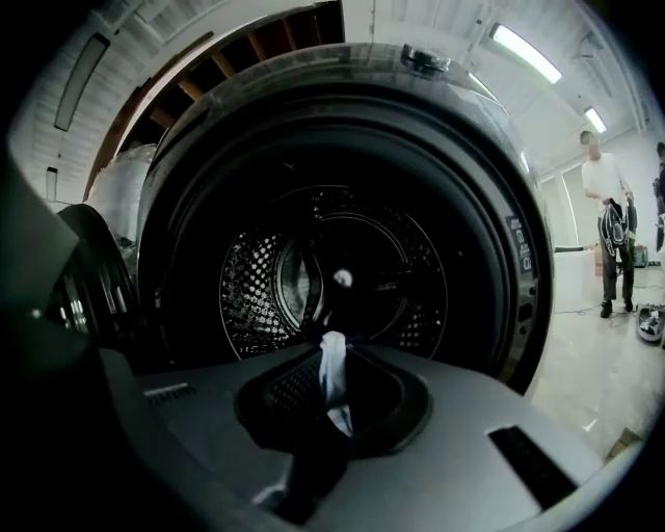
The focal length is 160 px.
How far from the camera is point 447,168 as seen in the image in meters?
0.100

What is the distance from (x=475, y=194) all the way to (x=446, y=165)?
0.034 m

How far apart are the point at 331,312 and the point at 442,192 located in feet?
1.933

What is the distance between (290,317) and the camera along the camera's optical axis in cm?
59.0

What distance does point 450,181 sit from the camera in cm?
10.1

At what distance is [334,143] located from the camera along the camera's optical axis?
112 millimetres

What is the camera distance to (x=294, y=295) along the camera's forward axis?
0.612 metres

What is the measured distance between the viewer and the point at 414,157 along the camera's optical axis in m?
0.103

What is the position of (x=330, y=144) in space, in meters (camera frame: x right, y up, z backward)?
(-0.005, 0.102, -0.113)

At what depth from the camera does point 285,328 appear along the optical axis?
556 millimetres

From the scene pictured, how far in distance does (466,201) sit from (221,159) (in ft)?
0.743

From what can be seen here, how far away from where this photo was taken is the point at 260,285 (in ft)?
1.660

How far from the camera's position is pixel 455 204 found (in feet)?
0.351

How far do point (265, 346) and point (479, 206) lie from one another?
0.539 meters

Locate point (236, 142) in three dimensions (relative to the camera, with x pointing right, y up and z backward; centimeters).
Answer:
(-9.8, 12.0, -11.4)

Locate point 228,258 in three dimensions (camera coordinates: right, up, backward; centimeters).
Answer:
(-17.8, 1.3, -22.8)
